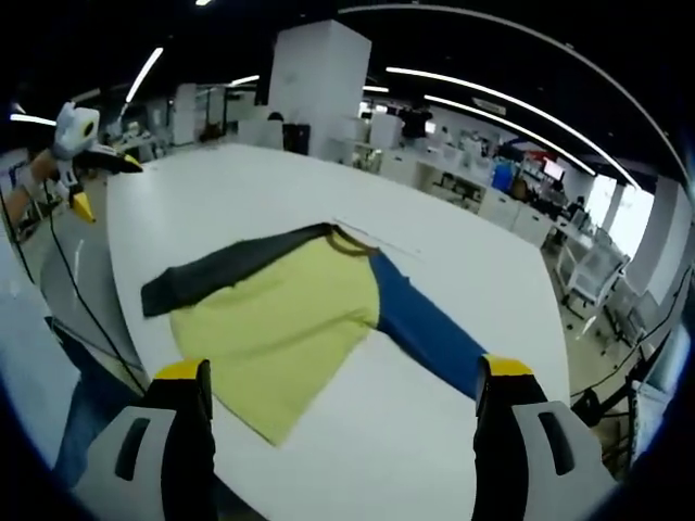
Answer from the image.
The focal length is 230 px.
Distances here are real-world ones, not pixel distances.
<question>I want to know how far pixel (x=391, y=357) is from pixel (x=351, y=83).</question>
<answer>I'd say 3571 millimeters.</answer>
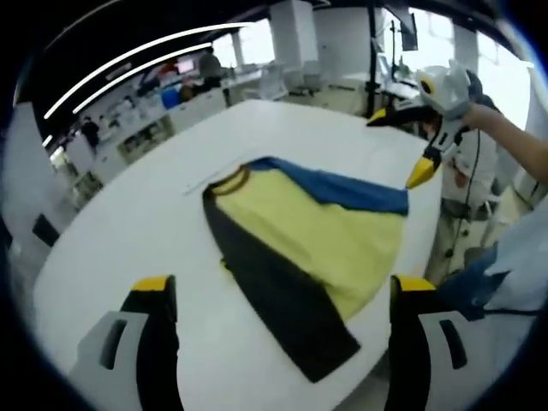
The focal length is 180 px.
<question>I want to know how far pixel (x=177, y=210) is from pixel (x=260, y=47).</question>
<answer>I'd say 6142 millimeters.</answer>
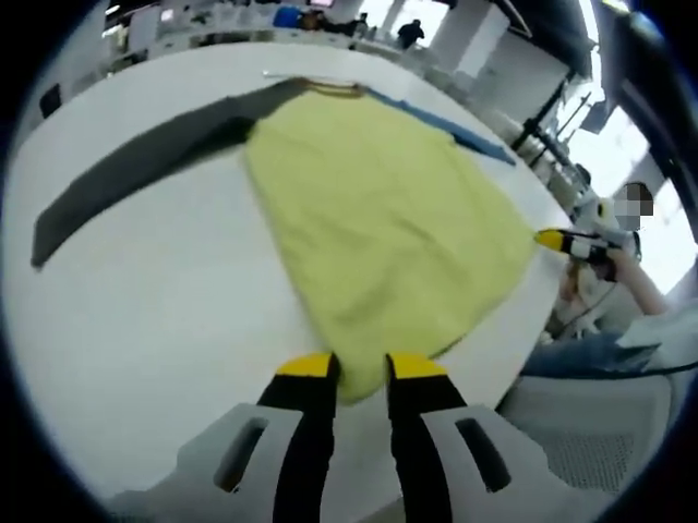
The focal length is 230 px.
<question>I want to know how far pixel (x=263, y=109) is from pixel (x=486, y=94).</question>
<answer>I'd say 5292 millimeters.</answer>
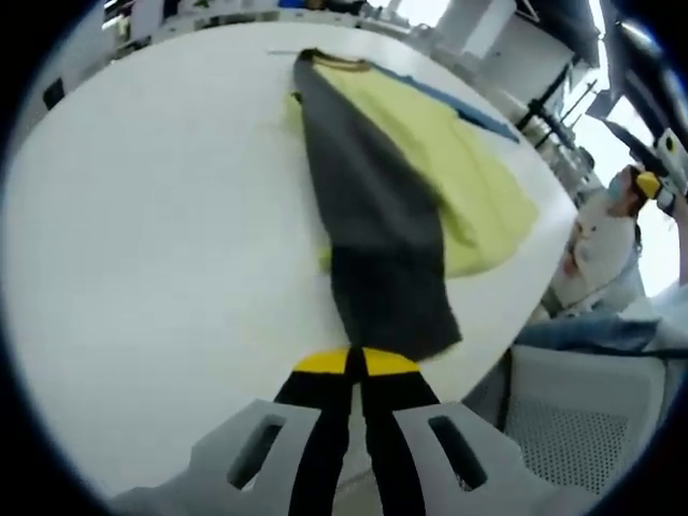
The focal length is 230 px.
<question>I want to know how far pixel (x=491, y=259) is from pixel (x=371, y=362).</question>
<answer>I'd say 166 millimeters.</answer>
